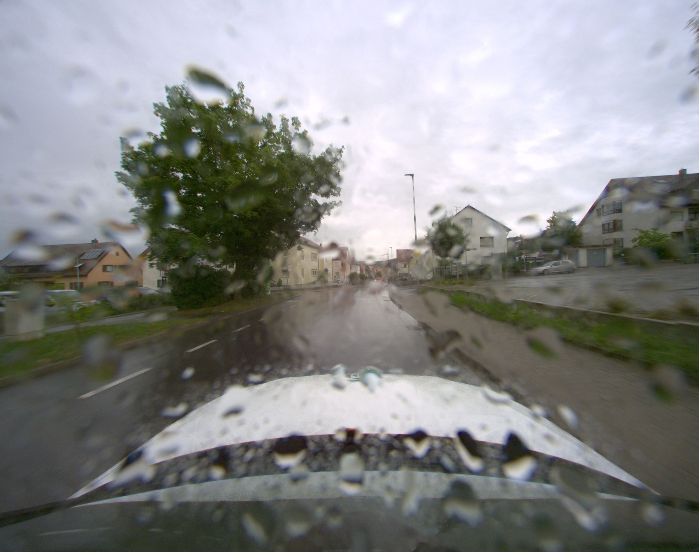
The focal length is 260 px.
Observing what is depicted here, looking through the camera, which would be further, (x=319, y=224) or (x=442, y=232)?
(x=442, y=232)

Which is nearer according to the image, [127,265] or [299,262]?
[299,262]

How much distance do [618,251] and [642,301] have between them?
42.0 meters

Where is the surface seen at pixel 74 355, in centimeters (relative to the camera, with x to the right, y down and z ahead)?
(-502, 143, 489)

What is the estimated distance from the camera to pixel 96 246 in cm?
4330

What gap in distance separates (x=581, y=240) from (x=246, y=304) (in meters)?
62.5

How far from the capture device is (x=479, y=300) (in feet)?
31.8

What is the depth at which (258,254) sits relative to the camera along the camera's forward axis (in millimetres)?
14302

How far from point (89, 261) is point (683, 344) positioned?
57845 millimetres

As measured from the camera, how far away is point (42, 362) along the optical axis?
4597mm

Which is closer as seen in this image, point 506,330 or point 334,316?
point 506,330

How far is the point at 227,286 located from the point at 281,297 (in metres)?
3.88

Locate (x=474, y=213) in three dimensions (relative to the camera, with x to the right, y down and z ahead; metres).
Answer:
(17.47, -8.62, 36.36)

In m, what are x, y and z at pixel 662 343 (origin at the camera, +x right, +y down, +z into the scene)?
(4.27, 0.91, 3.50)

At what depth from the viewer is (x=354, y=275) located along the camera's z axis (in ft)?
236

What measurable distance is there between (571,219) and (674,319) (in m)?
53.9

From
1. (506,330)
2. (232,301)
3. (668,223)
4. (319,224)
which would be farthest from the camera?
(668,223)

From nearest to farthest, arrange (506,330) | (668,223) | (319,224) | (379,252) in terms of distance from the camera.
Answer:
(506,330)
(319,224)
(379,252)
(668,223)

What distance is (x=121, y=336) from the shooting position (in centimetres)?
654

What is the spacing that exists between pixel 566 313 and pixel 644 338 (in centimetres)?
154

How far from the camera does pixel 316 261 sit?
48507 millimetres

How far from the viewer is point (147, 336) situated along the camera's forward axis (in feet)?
21.3

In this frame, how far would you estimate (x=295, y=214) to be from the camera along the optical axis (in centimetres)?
1358
